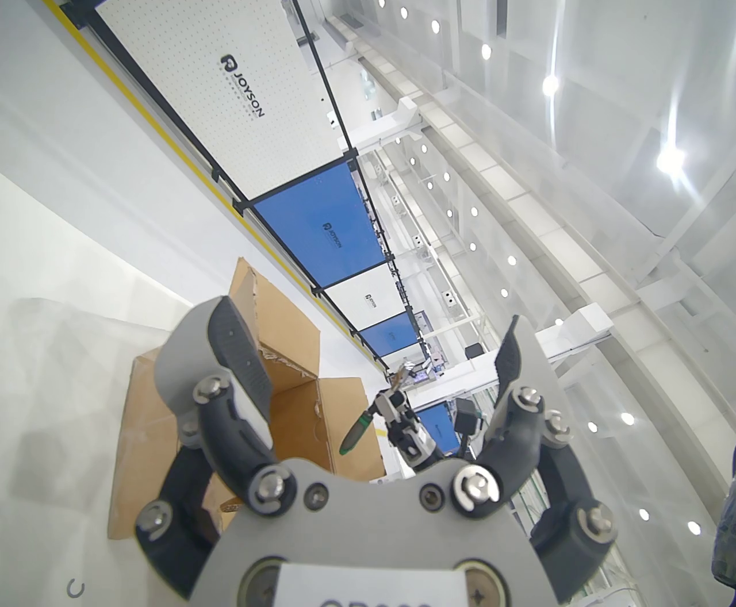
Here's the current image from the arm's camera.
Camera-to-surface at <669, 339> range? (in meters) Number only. 4.19
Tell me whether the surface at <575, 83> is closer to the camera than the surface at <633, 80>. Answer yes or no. no
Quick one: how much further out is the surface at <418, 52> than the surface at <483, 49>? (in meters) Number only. 1.71
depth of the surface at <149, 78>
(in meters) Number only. 1.62
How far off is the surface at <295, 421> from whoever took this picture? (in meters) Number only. 0.59
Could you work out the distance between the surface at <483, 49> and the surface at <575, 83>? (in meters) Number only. 2.28
